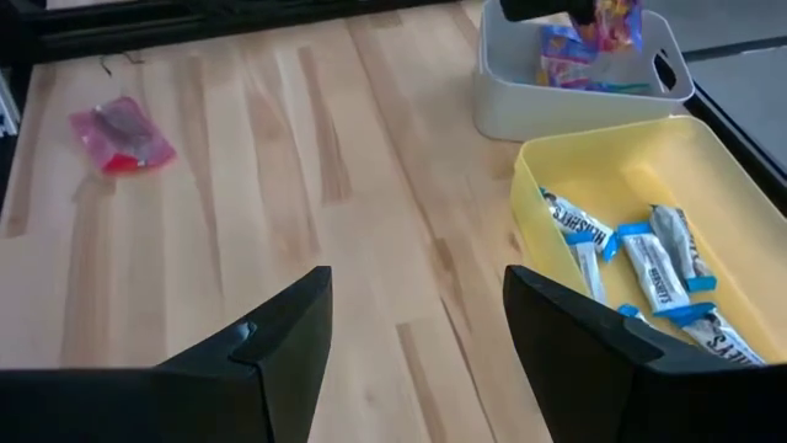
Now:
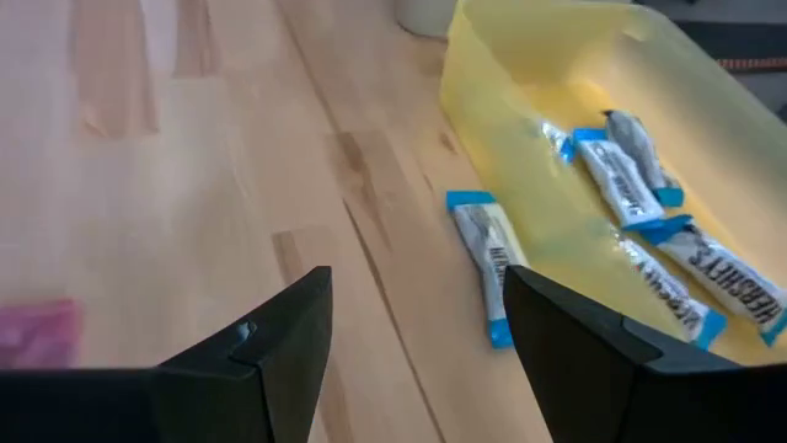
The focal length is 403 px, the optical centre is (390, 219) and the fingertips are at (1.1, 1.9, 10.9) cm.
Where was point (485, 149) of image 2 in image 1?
[541, 249]
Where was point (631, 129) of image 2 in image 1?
[671, 223]
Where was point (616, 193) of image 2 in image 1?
[650, 283]
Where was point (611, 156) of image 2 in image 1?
[649, 250]
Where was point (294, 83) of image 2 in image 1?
[402, 200]
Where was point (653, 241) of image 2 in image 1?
[679, 325]
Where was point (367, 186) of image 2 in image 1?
[455, 283]
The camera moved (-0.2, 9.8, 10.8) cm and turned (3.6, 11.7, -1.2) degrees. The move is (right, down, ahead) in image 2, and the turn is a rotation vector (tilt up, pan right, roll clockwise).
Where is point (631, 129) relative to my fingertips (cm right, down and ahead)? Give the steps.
Match in image 1: (671, 223)
Lens distortion: small
Without the rotation = (671, 223) rotated by (-3.6, -11.7, 1.2) degrees = (563, 251)
Shift in y = 251 - 129 = 122 px
Pixels from centre = 251 - 219 = 32 px
Depth = (focal length * move down - pixels from centre * move ahead) / shift = (403 * 9.8 - 32 * 10.8) / 122 = (3949.4 - 345.6) / 122 = 3603.8 / 122 = 29.5 cm
Right of the camera: about 17.9 cm
Down from the camera: about -6.6 cm
From the fingertips = (right, down, depth) - fingertips = (17.9, -6.6, 29.5) - (1.1, 1.9, 10.9) = (16.8, -8.5, 18.6) cm
If I closed now, would that point be between the fingertips? no
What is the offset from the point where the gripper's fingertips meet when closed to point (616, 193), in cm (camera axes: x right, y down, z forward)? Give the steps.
Match in image 1: (650, 283)
Lens distortion: small
Without the rotation = (650, 283) rotated by (-3.6, -11.7, 1.2) degrees = (546, 306)
Shift in y = 306 - 193 = 113 px
Pixels from centre = 306 - 219 = 87 px
Depth = (focal length * move down - pixels from centre * move ahead) / shift = (403 * 9.8 - 87 * 10.8) / 113 = (3949.4 - 939.6) / 113 = 3009.8 / 113 = 26.6 cm
Right of the camera: about 15.1 cm
Down from the camera: about -1.7 cm
From the fingertips = (right, down, depth) - fingertips = (15.1, -1.7, 26.6) - (1.1, 1.9, 10.9) = (14.0, -3.6, 15.7) cm
If I closed now, would that point be between the fingertips? no
